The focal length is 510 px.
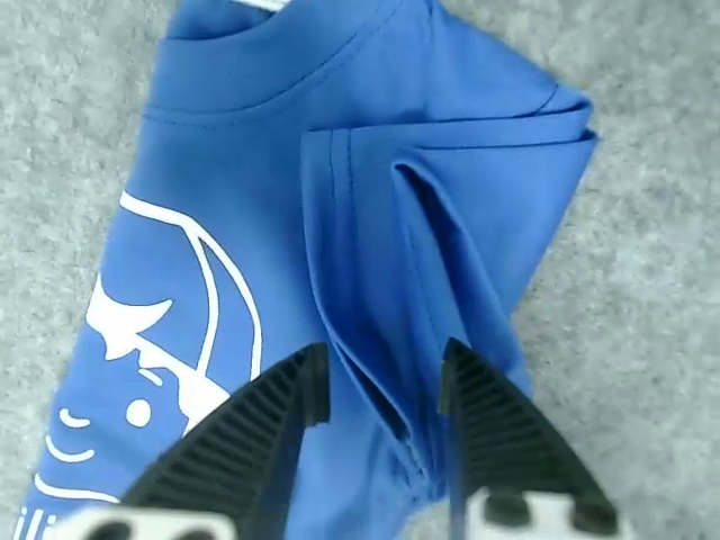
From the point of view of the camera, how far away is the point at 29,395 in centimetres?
21.7

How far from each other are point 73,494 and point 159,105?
16.3 centimetres

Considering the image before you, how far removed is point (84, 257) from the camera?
0.198 m

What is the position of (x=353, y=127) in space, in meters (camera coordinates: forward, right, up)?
(0.148, -0.001, 0.042)

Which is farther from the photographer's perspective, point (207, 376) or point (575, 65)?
point (207, 376)

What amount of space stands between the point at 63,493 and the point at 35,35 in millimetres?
181

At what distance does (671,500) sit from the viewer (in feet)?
0.575

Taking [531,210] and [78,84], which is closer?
[531,210]

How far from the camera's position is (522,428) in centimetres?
9.6

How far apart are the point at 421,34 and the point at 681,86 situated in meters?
0.078

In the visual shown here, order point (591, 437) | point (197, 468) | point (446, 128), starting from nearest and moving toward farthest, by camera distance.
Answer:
point (197, 468) → point (446, 128) → point (591, 437)

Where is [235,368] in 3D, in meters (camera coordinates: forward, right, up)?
(0.188, -0.045, -0.036)

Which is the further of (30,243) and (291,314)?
(30,243)

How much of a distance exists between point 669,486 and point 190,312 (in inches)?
7.05

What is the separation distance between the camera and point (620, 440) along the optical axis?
174 mm

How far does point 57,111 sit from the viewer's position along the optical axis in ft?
0.617

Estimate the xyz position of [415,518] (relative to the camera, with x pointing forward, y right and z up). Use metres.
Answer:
(0.195, 0.022, -0.094)

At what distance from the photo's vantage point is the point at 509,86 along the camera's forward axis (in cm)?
14.1

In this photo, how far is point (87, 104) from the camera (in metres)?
0.185

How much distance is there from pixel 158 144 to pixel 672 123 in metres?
0.162

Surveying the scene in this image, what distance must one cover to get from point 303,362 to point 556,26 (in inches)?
4.84

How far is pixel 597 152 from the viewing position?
15.7 cm

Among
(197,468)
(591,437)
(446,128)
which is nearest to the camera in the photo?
(197,468)
